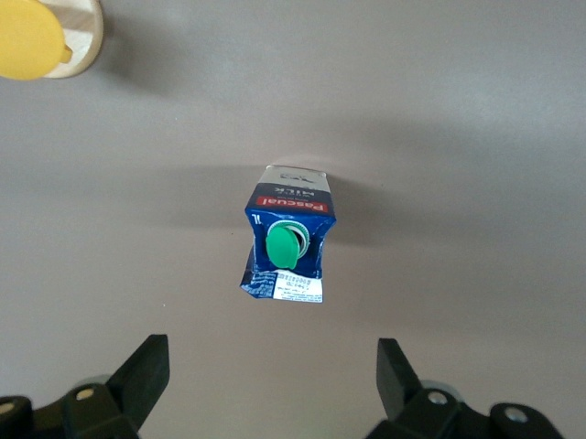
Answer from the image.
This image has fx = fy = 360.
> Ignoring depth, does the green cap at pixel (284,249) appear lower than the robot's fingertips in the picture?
No
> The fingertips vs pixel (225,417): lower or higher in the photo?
Higher
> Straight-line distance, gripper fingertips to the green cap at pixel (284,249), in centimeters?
Approx. 10.4 centimeters
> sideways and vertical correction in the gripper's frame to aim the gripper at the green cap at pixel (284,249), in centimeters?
0.2 centimeters to the right, 3.5 centimeters up
